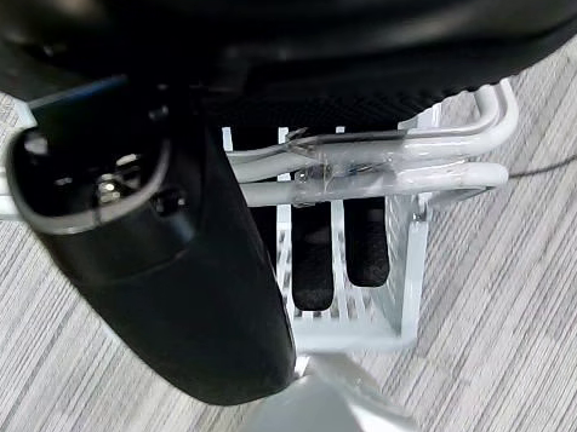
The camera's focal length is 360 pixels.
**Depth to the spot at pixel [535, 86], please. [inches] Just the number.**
24.6

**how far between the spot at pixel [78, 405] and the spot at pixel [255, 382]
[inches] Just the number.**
26.8

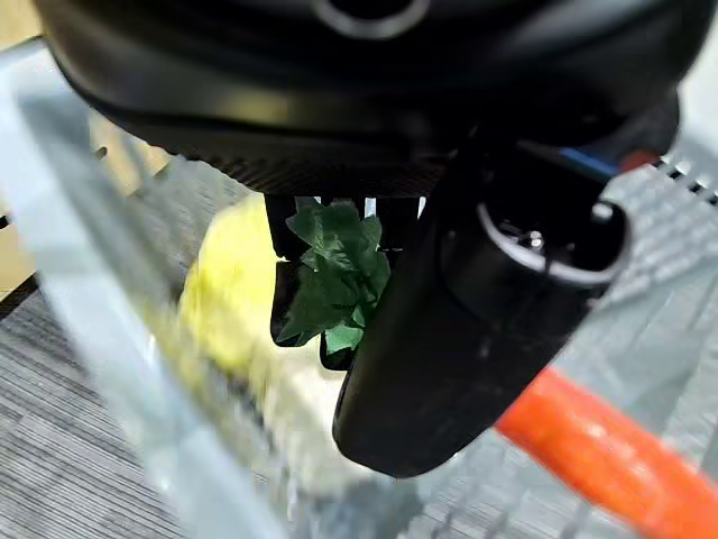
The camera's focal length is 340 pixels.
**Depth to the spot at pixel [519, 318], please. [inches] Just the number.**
2.4

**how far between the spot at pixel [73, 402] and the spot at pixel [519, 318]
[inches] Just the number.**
28.0

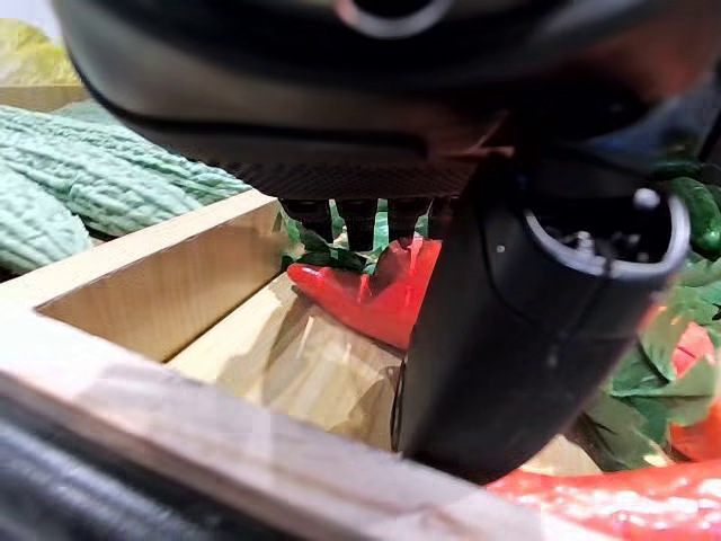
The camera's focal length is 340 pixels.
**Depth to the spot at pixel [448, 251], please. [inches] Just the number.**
2.4

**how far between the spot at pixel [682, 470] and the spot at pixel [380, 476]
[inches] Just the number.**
3.4

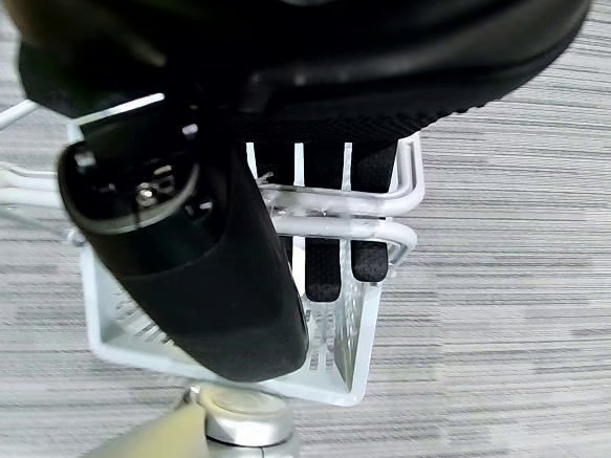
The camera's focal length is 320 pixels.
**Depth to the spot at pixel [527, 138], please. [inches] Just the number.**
28.9

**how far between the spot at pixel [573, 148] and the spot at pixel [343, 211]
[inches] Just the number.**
35.3

